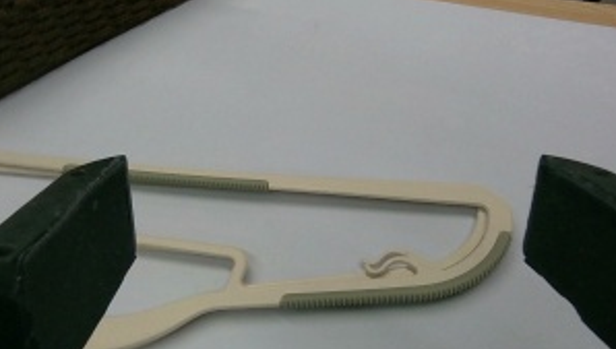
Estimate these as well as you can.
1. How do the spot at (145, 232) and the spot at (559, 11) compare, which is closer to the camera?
spot at (145, 232)
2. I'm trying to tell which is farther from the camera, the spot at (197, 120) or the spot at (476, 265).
spot at (197, 120)
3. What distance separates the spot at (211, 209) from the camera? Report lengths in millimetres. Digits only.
272
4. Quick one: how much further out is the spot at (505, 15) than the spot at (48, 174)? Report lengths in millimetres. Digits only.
110
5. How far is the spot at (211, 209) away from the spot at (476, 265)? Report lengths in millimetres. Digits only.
150
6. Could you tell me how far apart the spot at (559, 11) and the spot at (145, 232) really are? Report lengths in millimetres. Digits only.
439
